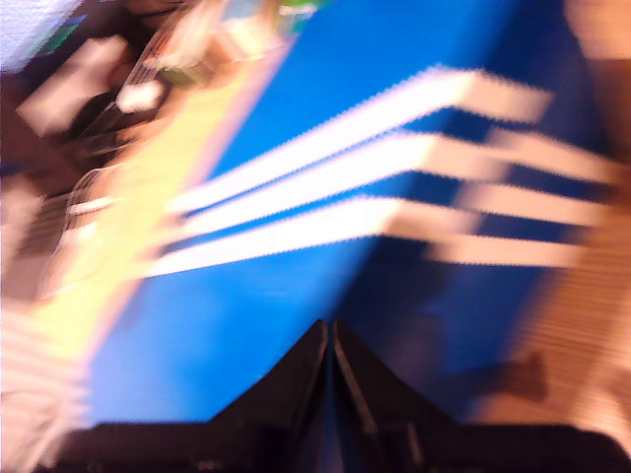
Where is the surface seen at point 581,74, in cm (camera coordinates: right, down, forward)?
(11.6, -7.3, 20.1)

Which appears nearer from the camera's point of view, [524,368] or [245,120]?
[524,368]

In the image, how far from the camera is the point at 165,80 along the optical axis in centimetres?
75.9

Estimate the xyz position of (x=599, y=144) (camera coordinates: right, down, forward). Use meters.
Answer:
(0.142, -0.047, 0.230)

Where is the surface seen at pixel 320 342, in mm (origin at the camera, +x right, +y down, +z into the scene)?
(0, 27, 113)

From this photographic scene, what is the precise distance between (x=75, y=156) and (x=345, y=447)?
874mm

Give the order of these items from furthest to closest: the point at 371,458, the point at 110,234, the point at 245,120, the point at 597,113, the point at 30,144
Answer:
the point at 30,144
the point at 110,234
the point at 245,120
the point at 597,113
the point at 371,458

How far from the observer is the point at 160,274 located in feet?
0.89

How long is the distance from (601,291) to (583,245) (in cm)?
2.7

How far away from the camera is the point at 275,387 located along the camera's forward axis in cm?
9.1

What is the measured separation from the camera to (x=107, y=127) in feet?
2.74

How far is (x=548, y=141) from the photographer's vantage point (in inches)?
7.79

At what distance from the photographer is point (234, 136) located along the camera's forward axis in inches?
11.69

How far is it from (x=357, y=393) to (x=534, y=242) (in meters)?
0.16

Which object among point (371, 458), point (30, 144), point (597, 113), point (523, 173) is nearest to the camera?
point (371, 458)

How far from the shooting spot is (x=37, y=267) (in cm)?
81.2

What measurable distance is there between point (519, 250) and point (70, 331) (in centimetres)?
59.4

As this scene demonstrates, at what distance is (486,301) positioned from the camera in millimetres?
204

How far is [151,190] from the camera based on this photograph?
0.65 metres

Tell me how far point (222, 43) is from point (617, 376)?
0.60m

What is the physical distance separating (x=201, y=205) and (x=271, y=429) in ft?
0.76

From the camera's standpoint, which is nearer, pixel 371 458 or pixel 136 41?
pixel 371 458

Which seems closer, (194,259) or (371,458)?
(371,458)
